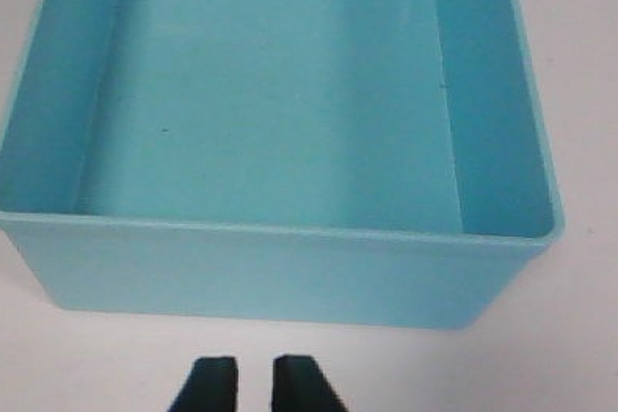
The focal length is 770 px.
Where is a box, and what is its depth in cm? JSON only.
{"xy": [275, 119], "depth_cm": 47.2}
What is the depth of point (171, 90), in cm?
48.2
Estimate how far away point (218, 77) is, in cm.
48.9
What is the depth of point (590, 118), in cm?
48.4
